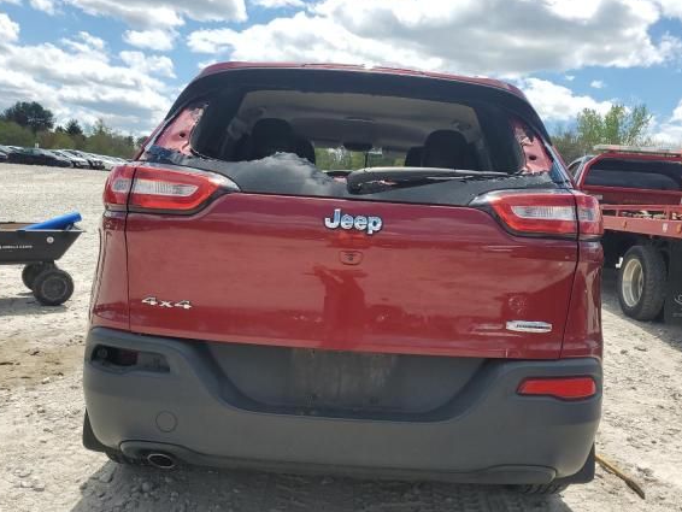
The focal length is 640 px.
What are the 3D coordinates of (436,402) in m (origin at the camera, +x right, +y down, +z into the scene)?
(0.34, 0.52, 2.24)

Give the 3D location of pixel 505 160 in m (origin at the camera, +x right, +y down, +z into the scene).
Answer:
(0.72, -0.41, 2.78)

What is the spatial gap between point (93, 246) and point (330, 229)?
960 centimetres

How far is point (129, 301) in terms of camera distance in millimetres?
2273

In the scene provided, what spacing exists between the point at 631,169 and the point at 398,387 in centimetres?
942

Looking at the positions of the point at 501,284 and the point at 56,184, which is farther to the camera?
the point at 56,184

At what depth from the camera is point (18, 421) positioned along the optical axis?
3708mm

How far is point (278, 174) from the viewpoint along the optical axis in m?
2.29

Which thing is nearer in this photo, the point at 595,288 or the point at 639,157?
the point at 595,288

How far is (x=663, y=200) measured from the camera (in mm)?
10394

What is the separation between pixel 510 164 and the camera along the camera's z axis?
2717 mm

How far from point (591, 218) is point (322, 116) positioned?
215cm

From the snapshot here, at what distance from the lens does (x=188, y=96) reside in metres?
2.66

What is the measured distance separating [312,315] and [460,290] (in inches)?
20.2

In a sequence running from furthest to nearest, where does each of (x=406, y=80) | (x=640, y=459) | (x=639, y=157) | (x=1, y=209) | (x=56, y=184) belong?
1. (x=56, y=184)
2. (x=1, y=209)
3. (x=639, y=157)
4. (x=640, y=459)
5. (x=406, y=80)

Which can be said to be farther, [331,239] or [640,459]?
[640,459]

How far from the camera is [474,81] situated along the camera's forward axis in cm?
268

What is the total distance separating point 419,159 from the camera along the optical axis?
3550mm

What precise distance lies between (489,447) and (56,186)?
2896 centimetres

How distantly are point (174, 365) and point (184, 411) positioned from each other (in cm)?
16

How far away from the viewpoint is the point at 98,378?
2.28 meters

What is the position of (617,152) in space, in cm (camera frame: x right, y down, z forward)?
(415, -155, 955)

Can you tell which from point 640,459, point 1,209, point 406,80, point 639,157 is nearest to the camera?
point 406,80
